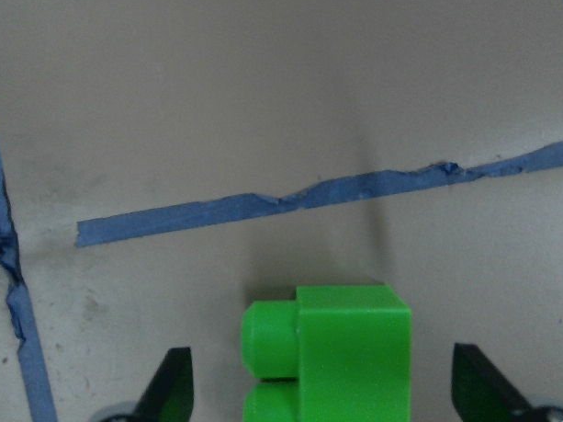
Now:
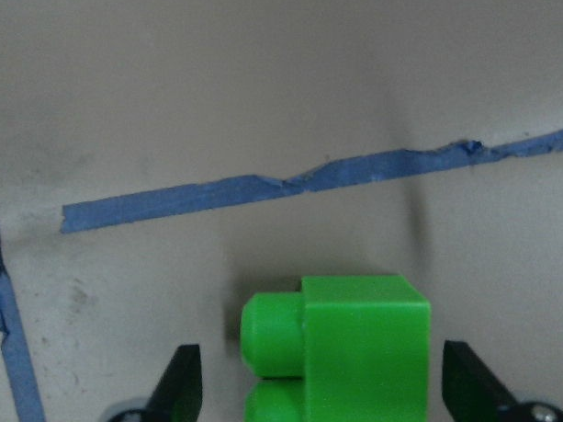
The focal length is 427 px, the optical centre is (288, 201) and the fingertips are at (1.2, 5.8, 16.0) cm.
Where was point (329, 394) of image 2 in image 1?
[322, 395]
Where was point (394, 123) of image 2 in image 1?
[379, 147]
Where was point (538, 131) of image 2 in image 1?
[509, 154]
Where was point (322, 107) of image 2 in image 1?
[314, 132]
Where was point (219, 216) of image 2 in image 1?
[221, 231]
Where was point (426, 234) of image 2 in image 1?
[409, 247]
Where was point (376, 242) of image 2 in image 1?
[364, 254]
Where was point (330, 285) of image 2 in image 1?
[321, 294]
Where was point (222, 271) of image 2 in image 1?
[224, 281]
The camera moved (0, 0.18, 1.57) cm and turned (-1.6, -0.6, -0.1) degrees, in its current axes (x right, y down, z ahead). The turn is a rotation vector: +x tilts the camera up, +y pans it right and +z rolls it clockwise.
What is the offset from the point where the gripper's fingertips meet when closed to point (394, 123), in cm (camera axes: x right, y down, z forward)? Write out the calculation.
In image 1: (379, 147)
Lens distortion: small
With the camera's turn undone = (379, 147) rotated by (1.6, 0.6, 0.1) degrees = (384, 135)
Parallax in y = 135 − 123 = 12 px
Pixels from centre = 135 − 201 = -66 px
Depth = (focal length × move down − pixels from centre × move ahead) ÷ parallax = (427 × 0.18 − (-66) × 1.57) ÷ 12 = (76.86 − (-103.62)) ÷ 12 = 180.48 ÷ 12 = 15.0 cm
Right of the camera = (x − centre x) × depth ÷ focal length = (394 − 288) × 15.0 ÷ 427 = 3.7 cm
Down from the camera = (y − centre y) × depth ÷ focal length = (123 − 201) × 15.0 ÷ 427 = -2.7 cm
Offset = (right, down, depth) − fingertips = (3.7, -2.7, 15.0) − (1.2, 5.8, 16.0) = (2.5, -8.5, -1.0) cm
Is that point where the fingertips would close? no
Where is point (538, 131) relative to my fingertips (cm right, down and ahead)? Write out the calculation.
In image 1: (509, 154)
Lens distortion: small
With the camera's turn undone = (509, 154) rotated by (1.6, 0.6, 0.1) degrees = (516, 142)
Parallax in x = 516 − 538 = -22 px
Pixels from centre = 516 − 288 = 228 px
Depth = (focal length × move right − pixels from centre × move ahead) ÷ parallax = (427 × 0 − 228 × 1.57) ÷ (-22) = (0 − 357.96) ÷ (-22) = -357.96 ÷ (-22) = 16.3 cm
Right of the camera = (x − centre x) × depth ÷ focal length = (538 − 288) × 16.3 ÷ 427 = 9.5 cm
Down from the camera = (y − centre y) × depth ÷ focal length = (131 − 201) × 16.3 ÷ 427 = -2.7 cm
Offset = (right, down, depth) − fingertips = (9.5, -2.7, 16.3) − (1.2, 5.8, 16.0) = (8.3, -8.5, 0.3) cm
Is that point where the fingertips would close? no
